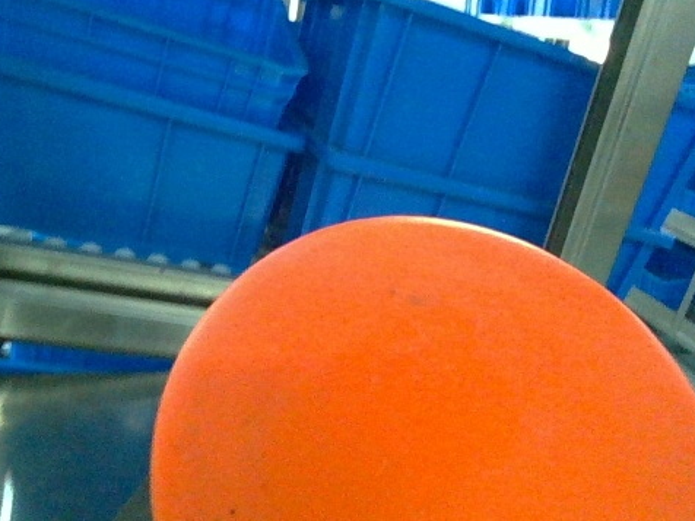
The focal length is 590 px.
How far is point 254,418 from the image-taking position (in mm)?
64

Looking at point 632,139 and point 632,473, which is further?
point 632,139

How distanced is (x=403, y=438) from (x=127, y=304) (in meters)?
0.56

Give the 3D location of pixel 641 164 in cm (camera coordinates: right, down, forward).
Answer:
(29.7, -9.7, 61.5)

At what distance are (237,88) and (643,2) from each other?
384 millimetres

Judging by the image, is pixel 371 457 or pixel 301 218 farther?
pixel 301 218

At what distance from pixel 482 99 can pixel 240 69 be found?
25.6 cm

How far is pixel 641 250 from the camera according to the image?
0.78 meters

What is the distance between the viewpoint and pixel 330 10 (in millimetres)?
642

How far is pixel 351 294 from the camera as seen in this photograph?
0.07 metres

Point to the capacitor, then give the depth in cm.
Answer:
[444,429], 6.3 cm

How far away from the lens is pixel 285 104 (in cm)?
63.8

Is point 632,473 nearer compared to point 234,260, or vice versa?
point 632,473

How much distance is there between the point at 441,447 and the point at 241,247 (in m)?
0.64

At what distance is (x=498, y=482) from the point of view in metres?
0.06

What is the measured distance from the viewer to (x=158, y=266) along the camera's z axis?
60.4 cm

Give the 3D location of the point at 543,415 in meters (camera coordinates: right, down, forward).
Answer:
(0.021, 0.017, 0.064)

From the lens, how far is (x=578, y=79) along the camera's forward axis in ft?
2.11
